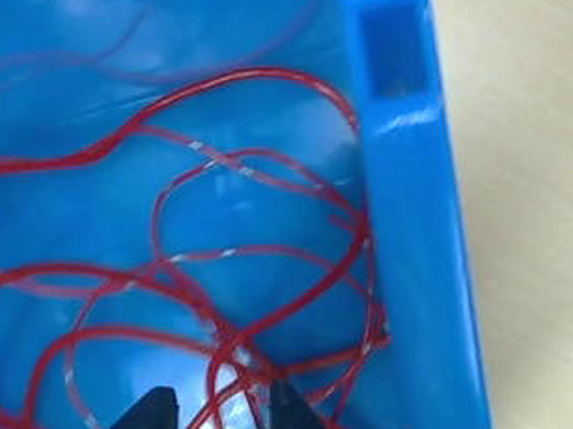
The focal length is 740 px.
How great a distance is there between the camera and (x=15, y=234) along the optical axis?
21.6 cm

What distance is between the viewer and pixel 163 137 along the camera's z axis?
210mm

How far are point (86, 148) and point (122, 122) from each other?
0.013m

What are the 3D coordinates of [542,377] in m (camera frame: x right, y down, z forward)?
(0.070, 0.045, 0.203)

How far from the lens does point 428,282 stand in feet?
0.350

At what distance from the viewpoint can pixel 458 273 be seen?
10.6 cm

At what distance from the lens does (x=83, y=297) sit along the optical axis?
0.703 feet

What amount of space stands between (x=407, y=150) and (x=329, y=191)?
0.326 feet

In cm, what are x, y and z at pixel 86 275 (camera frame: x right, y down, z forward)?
(-5.9, 1.8, 21.4)

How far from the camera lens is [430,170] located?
105 mm

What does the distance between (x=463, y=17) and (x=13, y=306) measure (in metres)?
0.150

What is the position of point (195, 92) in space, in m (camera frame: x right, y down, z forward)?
(-0.025, -0.033, 0.205)

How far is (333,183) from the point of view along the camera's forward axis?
0.204m

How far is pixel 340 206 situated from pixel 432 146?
3.93 inches

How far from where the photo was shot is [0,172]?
21.4cm

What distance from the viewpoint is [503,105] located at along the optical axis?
202mm

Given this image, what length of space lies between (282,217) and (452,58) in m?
0.061

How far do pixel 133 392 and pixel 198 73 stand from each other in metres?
0.093
